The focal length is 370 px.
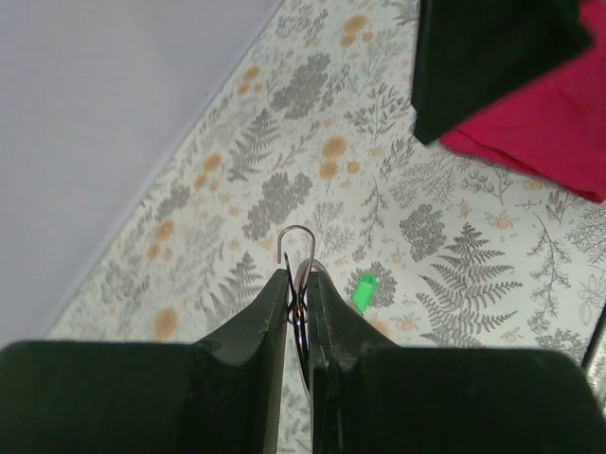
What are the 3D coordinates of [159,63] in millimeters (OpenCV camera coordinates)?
(-272, -314, 681)

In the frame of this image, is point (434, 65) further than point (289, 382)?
No

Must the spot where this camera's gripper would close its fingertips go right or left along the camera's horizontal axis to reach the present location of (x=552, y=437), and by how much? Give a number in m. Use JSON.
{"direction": "right", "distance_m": 0.023}

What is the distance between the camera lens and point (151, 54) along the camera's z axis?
664mm

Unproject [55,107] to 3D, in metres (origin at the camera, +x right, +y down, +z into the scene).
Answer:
(-0.398, -0.198, 0.579)

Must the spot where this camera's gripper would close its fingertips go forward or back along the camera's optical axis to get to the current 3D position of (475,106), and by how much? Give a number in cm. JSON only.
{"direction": "forward", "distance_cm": 2.2}

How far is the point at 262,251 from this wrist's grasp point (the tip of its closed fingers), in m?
0.39

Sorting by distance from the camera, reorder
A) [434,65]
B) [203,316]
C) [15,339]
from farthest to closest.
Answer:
[15,339]
[203,316]
[434,65]

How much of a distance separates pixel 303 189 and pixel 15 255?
19.38 inches

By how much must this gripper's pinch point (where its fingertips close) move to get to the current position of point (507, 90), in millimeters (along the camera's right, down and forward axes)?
(93, -81, 12)

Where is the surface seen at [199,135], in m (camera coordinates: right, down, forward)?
(-0.209, -0.190, 0.723)

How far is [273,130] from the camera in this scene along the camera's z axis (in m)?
0.64

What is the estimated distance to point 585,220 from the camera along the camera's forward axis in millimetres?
372

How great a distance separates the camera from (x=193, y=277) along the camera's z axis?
0.56 m

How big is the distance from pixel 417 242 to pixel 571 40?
314 millimetres

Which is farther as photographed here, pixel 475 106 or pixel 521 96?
pixel 521 96

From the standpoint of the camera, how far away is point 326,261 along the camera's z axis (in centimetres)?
48.0

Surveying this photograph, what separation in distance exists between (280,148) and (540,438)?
602mm

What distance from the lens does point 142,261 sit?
63.2 centimetres

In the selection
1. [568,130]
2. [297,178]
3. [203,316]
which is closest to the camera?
[568,130]

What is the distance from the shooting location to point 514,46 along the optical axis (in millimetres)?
149

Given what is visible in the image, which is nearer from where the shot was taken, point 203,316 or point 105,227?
point 203,316

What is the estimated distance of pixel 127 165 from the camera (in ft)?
2.29

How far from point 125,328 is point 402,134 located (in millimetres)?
516

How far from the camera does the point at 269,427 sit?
6.5cm

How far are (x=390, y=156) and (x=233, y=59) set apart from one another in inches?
18.85

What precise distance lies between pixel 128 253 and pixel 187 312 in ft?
0.66
